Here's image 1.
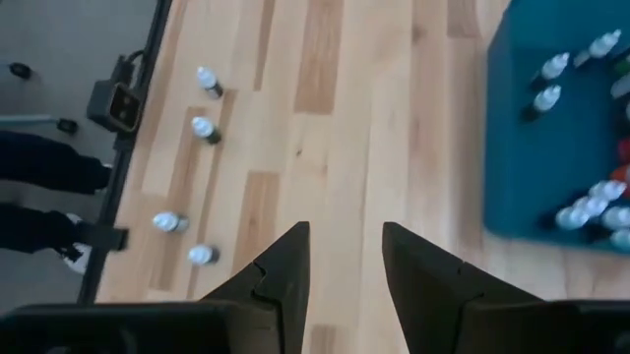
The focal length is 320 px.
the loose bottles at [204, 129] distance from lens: 0.341 meters
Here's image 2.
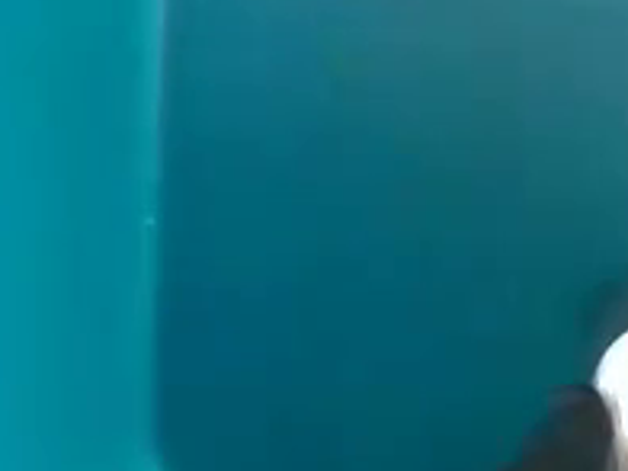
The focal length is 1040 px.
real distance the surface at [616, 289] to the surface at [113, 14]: 0.069 meters
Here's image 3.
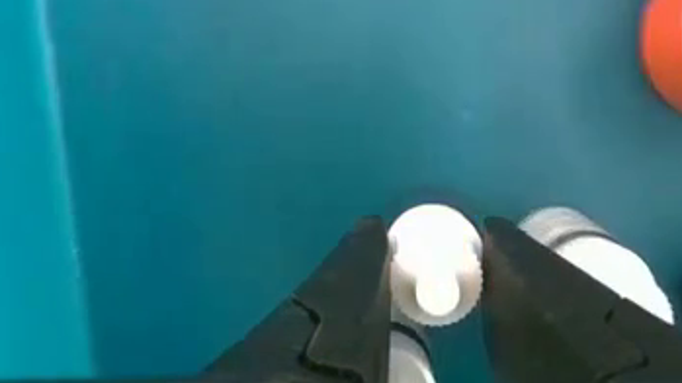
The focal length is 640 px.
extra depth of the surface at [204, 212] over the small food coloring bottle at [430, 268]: 0.044 meters
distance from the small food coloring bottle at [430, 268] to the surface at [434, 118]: 0.046 meters
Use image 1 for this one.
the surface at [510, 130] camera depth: 0.293 meters
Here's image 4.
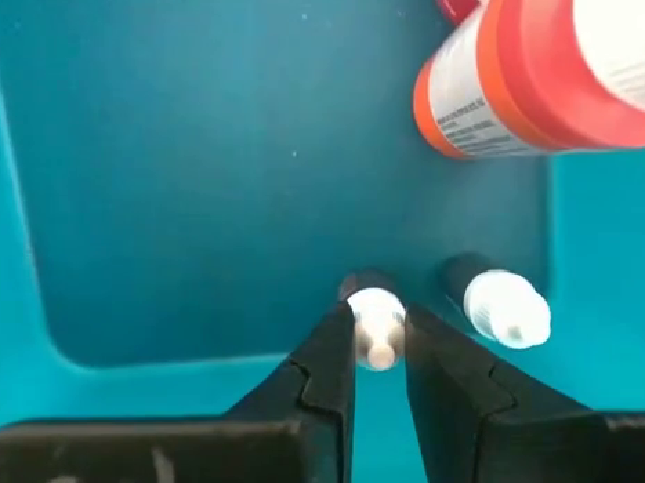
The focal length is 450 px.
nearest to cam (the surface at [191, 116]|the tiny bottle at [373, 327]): the tiny bottle at [373, 327]
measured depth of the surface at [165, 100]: 0.135 meters
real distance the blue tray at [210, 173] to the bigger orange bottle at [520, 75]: 0.097 meters
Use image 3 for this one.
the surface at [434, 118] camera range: 0.130 meters
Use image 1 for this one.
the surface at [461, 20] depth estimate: 0.395 meters
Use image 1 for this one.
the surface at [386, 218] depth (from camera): 0.339 meters
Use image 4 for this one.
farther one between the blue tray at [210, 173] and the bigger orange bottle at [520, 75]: the blue tray
